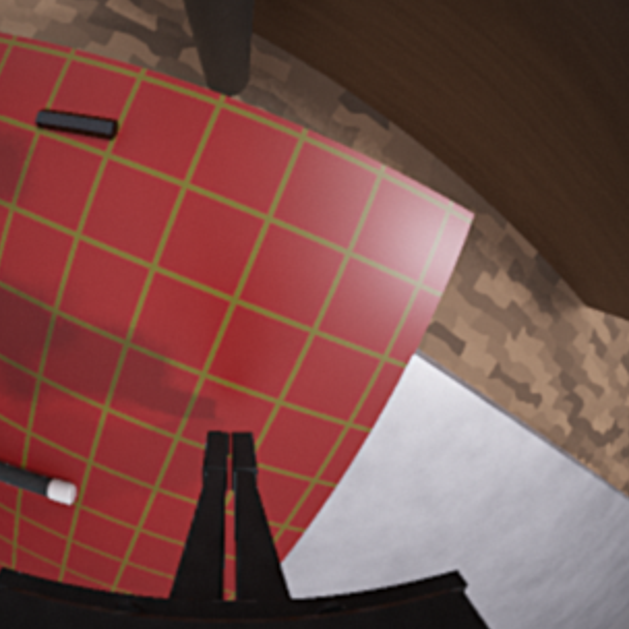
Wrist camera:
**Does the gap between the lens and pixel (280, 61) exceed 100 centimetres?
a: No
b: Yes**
a: No

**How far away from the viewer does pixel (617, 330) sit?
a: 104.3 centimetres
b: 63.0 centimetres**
a: 104.3 centimetres

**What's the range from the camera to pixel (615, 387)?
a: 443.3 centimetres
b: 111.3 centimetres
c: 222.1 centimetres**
b: 111.3 centimetres

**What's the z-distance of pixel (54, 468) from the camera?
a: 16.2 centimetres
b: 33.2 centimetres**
a: 16.2 centimetres

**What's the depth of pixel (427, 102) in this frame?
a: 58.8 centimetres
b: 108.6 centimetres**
a: 58.8 centimetres

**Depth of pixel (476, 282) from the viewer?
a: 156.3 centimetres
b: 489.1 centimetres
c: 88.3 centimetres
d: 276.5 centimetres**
c: 88.3 centimetres

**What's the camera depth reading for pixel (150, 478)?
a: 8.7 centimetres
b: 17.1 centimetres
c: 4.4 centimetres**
b: 17.1 centimetres

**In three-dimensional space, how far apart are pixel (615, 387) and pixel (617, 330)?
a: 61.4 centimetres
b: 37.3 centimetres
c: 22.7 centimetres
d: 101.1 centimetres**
c: 22.7 centimetres

